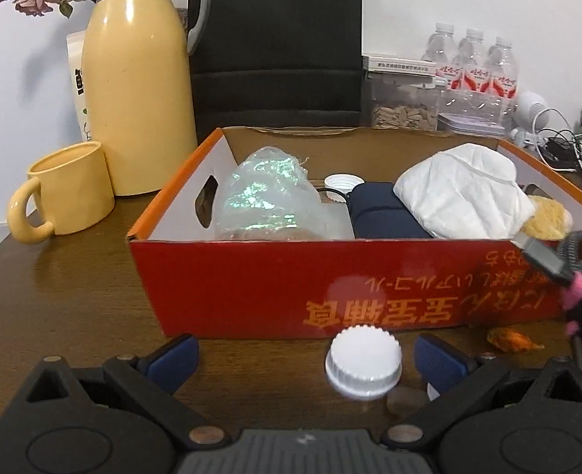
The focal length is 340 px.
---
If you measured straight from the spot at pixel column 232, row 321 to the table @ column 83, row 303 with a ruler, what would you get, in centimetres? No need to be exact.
13

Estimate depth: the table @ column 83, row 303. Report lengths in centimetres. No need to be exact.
22

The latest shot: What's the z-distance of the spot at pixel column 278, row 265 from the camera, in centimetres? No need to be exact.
16

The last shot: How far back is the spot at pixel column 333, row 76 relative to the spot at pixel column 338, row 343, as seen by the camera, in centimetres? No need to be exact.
28

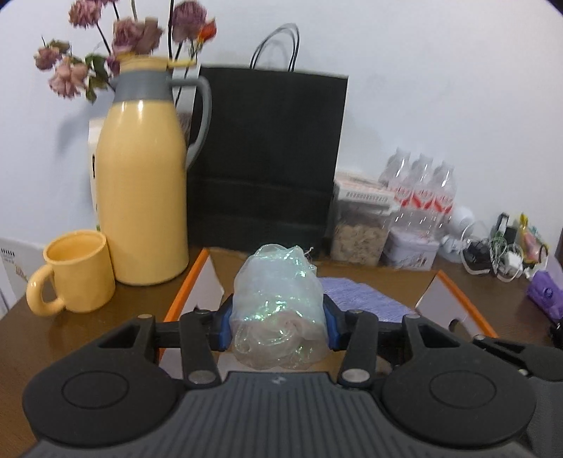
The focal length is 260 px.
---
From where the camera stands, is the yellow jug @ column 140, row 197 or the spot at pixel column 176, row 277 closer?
yellow jug @ column 140, row 197

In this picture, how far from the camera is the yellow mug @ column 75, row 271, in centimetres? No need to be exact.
24

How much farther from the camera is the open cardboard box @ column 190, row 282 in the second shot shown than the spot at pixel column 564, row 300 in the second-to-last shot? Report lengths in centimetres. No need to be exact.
14

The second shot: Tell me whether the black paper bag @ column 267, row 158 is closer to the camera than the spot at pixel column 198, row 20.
no

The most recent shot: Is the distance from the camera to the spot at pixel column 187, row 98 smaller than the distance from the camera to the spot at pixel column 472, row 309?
no

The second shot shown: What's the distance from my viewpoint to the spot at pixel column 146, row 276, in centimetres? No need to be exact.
33

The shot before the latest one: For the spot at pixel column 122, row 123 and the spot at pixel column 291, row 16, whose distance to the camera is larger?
spot at pixel column 291, row 16

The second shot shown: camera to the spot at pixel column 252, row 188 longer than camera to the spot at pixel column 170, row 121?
yes

